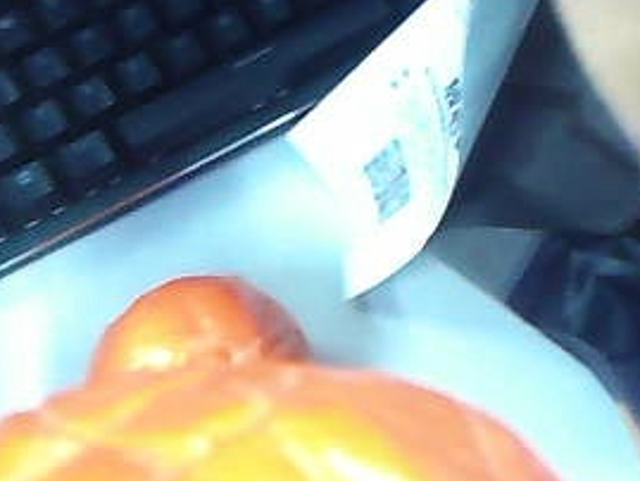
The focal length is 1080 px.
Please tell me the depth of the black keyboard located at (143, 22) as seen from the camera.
41.3 cm
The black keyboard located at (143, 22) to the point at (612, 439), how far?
23.4 cm
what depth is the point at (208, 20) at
41.5 cm
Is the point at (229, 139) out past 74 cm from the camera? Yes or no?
no
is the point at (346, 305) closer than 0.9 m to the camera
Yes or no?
yes
